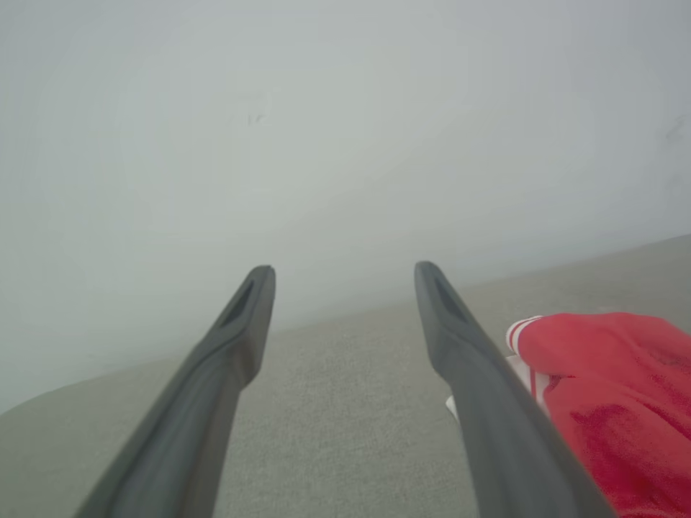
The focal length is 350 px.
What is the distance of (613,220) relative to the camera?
2.094 ft

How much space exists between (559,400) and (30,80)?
26.63 inches

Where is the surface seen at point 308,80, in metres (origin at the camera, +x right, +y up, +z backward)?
(-0.052, 0.254, -0.491)

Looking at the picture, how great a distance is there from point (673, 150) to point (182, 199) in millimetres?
865

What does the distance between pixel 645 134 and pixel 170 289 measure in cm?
86.4

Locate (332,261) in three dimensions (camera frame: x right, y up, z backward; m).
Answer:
(-0.021, -0.004, -0.597)

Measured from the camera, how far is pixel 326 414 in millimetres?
308

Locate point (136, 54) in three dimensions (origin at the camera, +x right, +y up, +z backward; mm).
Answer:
(-274, 269, -454)

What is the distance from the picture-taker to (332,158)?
21.03 inches

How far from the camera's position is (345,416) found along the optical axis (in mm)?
301

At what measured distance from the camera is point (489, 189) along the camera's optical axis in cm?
58.4

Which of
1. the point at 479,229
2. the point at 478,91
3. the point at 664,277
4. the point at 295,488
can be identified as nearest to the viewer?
the point at 295,488

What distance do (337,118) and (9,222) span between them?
19.67 inches

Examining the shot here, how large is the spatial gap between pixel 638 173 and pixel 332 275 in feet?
1.959

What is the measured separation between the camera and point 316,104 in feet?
1.651

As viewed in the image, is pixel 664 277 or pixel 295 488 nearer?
pixel 295 488

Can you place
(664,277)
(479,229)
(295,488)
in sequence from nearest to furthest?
(295,488) → (664,277) → (479,229)

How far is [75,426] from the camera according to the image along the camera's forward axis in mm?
357

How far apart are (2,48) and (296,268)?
48.5 centimetres

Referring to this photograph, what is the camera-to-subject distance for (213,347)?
0.080 m

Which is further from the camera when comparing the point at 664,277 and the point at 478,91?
the point at 478,91

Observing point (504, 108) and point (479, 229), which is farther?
point (479, 229)

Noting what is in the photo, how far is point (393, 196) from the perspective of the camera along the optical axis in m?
0.568
